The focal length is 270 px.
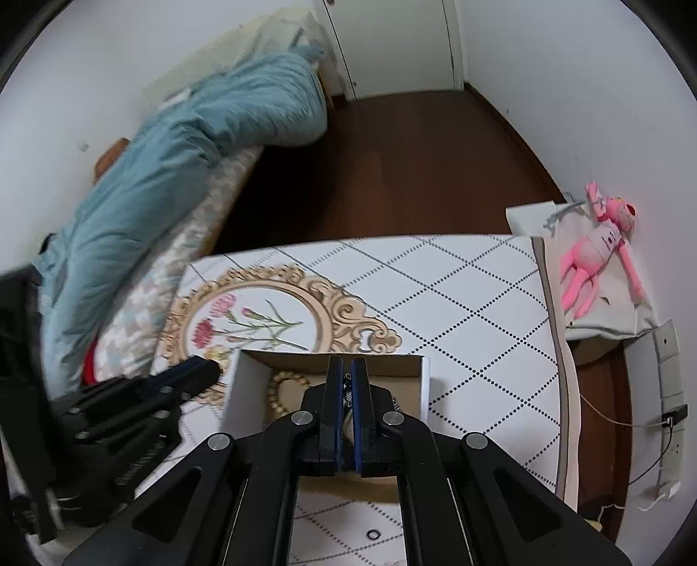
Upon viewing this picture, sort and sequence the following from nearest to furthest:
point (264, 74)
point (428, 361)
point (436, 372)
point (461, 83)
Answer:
1. point (428, 361)
2. point (436, 372)
3. point (264, 74)
4. point (461, 83)

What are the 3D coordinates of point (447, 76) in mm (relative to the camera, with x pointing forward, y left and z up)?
(1374, -746, 1593)

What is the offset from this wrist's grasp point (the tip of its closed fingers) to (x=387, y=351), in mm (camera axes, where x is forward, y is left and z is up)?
(149, -43, -23)

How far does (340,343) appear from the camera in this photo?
0.972ft

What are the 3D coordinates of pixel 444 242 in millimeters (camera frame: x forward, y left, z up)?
(325, -128, 67)

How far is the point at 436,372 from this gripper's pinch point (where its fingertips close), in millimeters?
159

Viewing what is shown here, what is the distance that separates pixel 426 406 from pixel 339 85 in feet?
7.03

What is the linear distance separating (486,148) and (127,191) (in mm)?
1396

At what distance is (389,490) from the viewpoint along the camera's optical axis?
0.673ft

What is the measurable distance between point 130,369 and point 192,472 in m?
0.47

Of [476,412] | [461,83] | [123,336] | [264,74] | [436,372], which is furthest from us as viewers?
[461,83]

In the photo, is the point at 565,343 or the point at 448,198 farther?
the point at 448,198

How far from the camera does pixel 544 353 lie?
225 mm

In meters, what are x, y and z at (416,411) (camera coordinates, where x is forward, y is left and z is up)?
(0.237, -0.069, -0.113)

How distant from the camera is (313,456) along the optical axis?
67mm

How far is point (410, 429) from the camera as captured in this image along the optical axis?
73mm

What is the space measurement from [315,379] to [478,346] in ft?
0.58

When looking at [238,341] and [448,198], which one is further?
[448,198]

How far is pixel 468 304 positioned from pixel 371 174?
989 mm

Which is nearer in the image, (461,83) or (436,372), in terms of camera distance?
(436,372)

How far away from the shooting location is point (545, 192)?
83.5 cm

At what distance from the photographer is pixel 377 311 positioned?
11.96 inches

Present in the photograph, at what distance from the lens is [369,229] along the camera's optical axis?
0.95m

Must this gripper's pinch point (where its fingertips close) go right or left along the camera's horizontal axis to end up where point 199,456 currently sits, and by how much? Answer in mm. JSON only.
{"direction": "left", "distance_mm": 42}

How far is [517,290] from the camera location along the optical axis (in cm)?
26.7

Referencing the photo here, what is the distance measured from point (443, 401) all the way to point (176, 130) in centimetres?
70.0

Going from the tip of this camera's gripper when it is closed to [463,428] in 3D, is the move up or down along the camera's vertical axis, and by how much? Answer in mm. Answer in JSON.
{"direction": "down", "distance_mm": 92}
